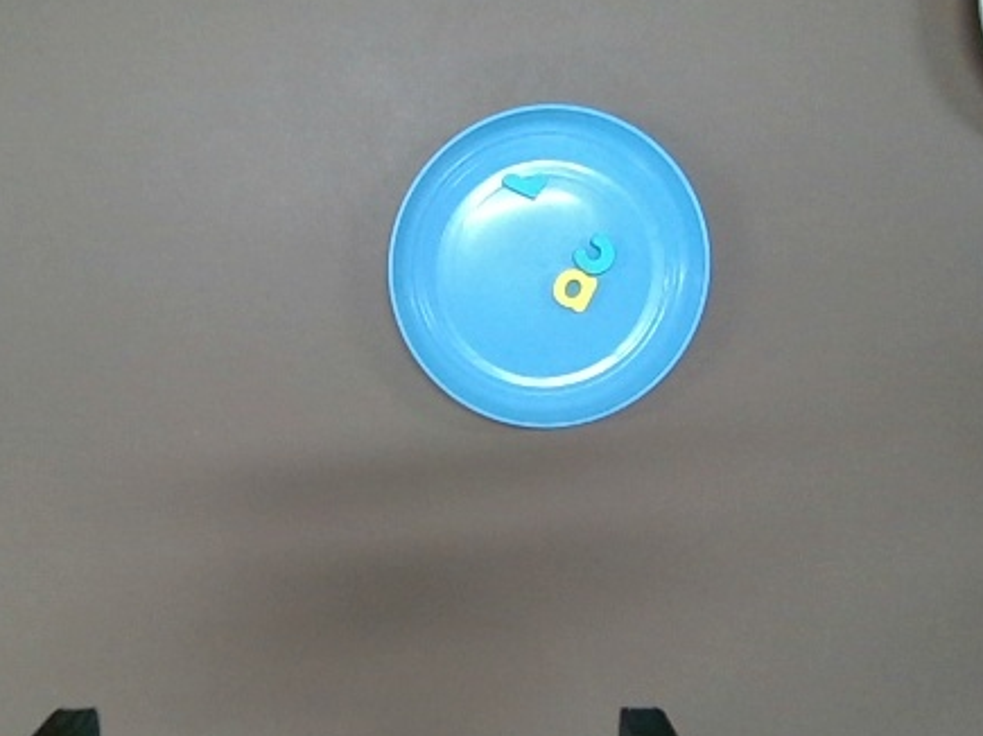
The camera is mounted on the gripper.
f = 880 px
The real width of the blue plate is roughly 195 mm.
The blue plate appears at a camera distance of 554 mm.
